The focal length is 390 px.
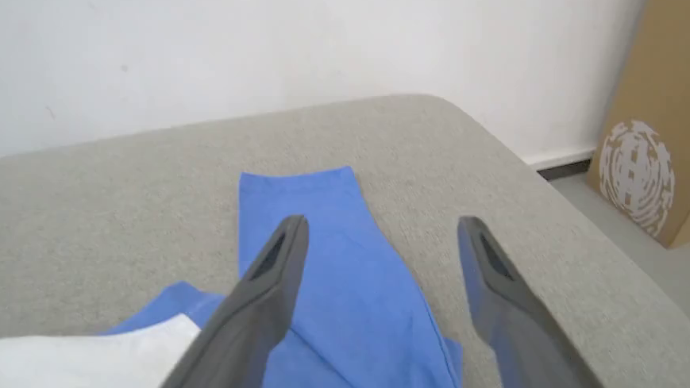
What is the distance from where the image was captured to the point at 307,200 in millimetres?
347

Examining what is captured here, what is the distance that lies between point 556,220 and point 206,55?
54.1 centimetres

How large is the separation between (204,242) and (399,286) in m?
0.159

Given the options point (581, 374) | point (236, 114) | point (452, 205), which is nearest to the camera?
point (581, 374)

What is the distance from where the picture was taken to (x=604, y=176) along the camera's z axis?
2.823 feet

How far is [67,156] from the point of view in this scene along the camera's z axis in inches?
18.43

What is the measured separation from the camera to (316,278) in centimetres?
27.9

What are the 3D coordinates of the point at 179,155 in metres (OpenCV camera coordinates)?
(-0.177, -0.042, 0.440)

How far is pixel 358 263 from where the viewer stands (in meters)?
0.286

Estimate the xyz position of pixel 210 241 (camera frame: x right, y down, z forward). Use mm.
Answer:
(-105, 37, 322)

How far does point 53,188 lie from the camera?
40.2 cm

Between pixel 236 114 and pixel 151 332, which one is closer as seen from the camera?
pixel 151 332

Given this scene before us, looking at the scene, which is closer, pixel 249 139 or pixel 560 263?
pixel 560 263

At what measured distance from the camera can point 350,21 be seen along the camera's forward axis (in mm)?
624

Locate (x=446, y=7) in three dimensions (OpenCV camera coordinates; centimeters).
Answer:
(17.1, -31.7, 63.8)

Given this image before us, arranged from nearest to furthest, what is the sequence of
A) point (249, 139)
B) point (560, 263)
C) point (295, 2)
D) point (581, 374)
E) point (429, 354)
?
1. point (581, 374)
2. point (429, 354)
3. point (560, 263)
4. point (249, 139)
5. point (295, 2)

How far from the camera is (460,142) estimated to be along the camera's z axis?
17.62 inches

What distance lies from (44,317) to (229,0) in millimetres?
469

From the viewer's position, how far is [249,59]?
62.9 cm

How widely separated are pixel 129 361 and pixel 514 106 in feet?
2.626

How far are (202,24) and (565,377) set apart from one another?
25.29 inches

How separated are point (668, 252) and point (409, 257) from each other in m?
0.754

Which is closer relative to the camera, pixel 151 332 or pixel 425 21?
pixel 151 332
